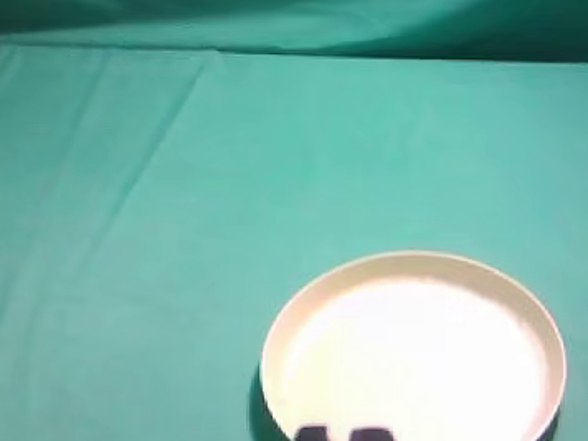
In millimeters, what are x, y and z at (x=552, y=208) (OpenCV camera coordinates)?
(198, -9, 611)

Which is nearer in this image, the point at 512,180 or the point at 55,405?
the point at 55,405

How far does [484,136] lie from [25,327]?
0.40 meters

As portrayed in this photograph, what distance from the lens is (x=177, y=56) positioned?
2.871ft

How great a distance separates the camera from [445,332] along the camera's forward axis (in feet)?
1.73

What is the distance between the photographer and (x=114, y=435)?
50.2cm

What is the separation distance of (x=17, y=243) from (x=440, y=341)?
1.156 ft

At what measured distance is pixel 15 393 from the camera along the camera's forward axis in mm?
540

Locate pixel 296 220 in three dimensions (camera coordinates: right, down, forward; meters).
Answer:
(0.002, 0.000, 0.642)

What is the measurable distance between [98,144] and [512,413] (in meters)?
0.47

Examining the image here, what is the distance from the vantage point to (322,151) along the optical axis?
709mm

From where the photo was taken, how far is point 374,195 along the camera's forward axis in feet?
2.14

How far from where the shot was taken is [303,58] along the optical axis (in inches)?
32.95

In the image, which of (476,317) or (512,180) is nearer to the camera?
(476,317)

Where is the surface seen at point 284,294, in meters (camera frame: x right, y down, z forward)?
(-0.006, 0.053, 0.580)

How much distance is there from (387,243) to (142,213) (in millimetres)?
207

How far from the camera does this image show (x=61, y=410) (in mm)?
524

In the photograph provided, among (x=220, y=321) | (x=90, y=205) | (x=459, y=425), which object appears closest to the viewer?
(x=459, y=425)

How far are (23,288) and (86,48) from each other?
1.248ft

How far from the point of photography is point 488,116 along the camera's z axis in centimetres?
71.6

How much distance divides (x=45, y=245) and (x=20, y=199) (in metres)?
0.08

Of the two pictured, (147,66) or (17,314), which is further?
(147,66)

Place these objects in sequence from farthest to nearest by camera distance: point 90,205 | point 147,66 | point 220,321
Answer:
point 147,66, point 90,205, point 220,321
